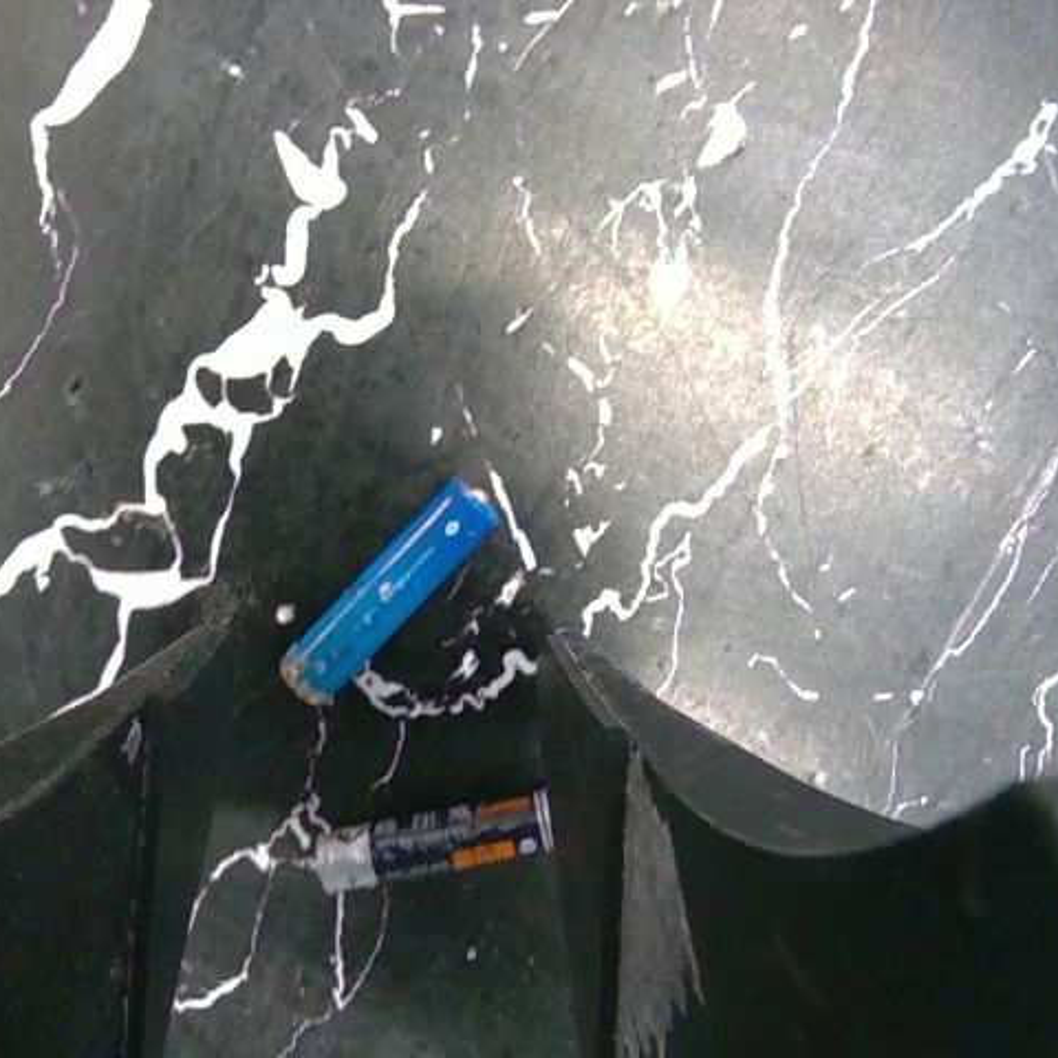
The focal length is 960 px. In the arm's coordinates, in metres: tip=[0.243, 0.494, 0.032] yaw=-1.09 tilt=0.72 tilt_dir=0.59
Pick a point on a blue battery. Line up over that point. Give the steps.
Blue battery: pixel (393, 589)
Where the gripper would land: (380, 648)
Error right in the image ≈ 0.002 m
Error up in the image ≈ 0.010 m
Image right, in the arm's axes = (cos(yaw), sin(yaw)) = (cos(-1.09), sin(-1.09)) = (0.462, -0.887)
Image up, in the arm's axes = (-sin(yaw), cos(yaw)) = (0.887, 0.462)
Move = error right × image right + error up × image up = 0.002 × (0.462, -0.887) + 0.010 × (0.887, 0.462) = (0.010, 0.003) m
New position = tip + move = (0.243, 0.494) + (0.010, 0.003) = (0.253, 0.497) m
Length of the move = √(0.010² + 0.003²) = 0.010 m
Lined up to begin with (within 0.02 m)? 0.010 < 0.02, so yes
